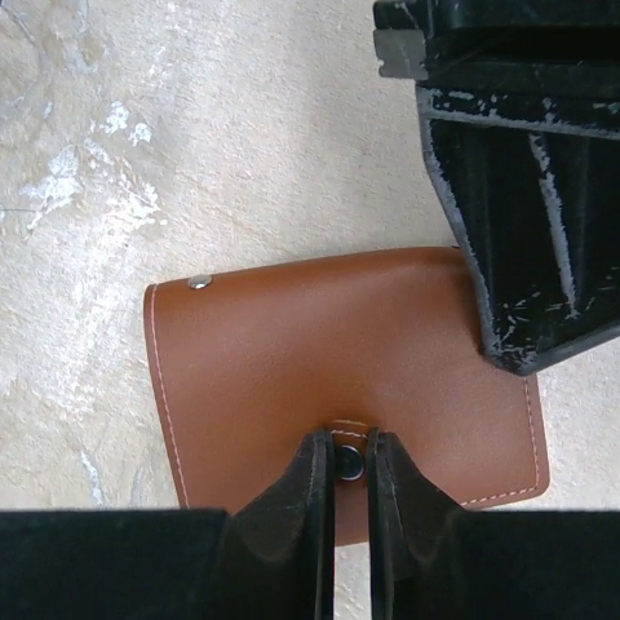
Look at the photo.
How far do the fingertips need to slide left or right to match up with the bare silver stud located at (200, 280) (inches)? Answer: 1.6 left
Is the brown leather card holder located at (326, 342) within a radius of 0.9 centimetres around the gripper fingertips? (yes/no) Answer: No
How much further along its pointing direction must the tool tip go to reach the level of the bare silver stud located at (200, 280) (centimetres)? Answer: 2.9
